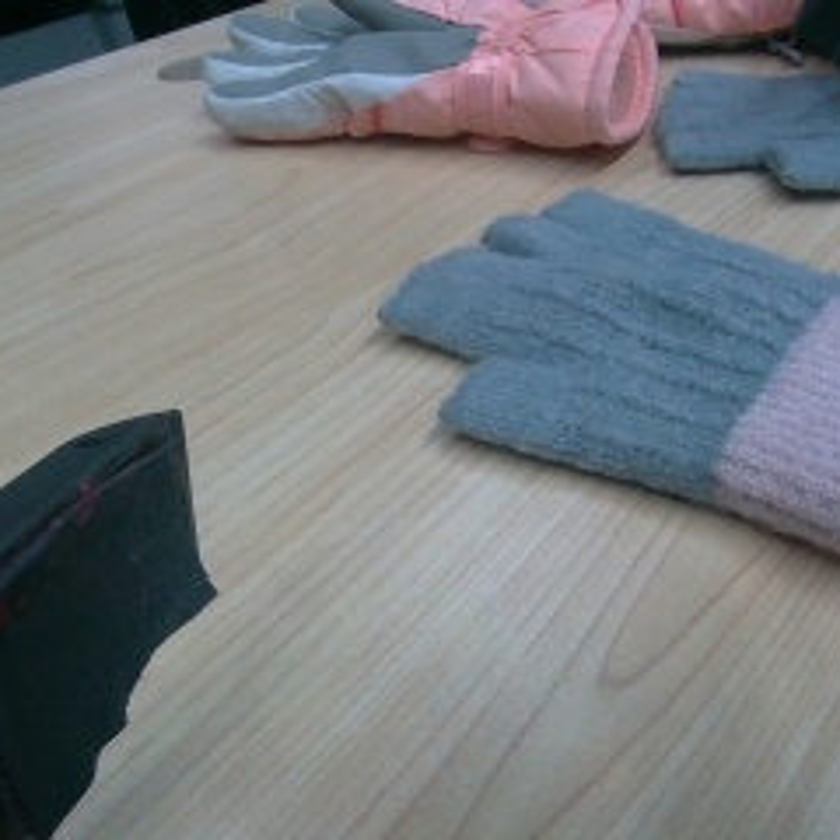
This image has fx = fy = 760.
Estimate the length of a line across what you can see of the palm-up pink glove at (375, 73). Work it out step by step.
True size ≈ 20.0 cm
Edge pixels: (208, 73), (656, 73)
Size in pixels = 656 - 208 = 448 px
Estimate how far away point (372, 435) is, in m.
0.188
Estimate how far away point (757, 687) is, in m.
0.132
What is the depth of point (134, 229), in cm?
28.4
